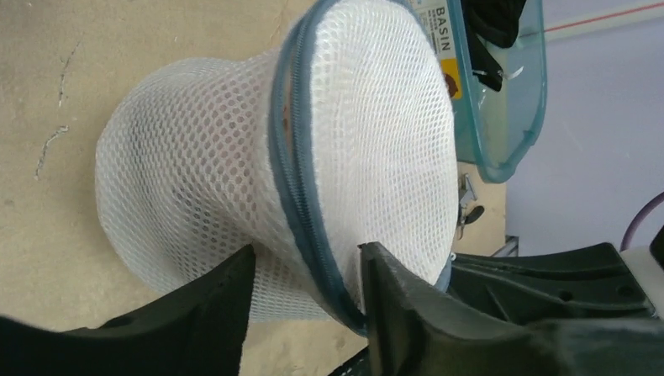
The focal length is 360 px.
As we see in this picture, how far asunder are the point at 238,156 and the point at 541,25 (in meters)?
0.52

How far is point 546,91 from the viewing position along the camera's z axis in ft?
1.66

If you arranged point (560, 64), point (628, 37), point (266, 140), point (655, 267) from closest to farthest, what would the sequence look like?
point (266, 140), point (655, 267), point (628, 37), point (560, 64)

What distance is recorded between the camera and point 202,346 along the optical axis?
0.290ft

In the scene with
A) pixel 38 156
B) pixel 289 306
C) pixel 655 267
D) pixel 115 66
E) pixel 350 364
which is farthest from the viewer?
pixel 350 364

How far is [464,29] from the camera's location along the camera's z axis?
0.32 meters

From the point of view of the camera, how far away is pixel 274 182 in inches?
4.45

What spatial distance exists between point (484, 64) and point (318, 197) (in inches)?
14.80

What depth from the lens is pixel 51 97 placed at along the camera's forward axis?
0.18 m

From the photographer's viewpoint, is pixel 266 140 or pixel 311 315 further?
pixel 311 315

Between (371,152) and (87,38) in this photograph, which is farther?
(87,38)

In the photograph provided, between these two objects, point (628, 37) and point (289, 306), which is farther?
point (628, 37)

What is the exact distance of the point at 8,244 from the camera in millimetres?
176

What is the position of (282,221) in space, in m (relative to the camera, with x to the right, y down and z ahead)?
(-0.016, 0.011, 0.115)

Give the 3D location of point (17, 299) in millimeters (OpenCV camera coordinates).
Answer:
(-158, 56, 180)

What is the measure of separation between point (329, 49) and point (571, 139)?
2.064 ft

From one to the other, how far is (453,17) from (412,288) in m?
0.29

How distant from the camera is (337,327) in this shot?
1.159 feet

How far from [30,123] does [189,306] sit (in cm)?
16.1

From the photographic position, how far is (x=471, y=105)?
34.2cm

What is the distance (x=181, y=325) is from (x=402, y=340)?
5.4 cm

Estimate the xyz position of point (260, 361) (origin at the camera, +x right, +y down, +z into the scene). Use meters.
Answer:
(-0.058, 0.140, 0.290)

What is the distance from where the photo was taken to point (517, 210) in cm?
67.9
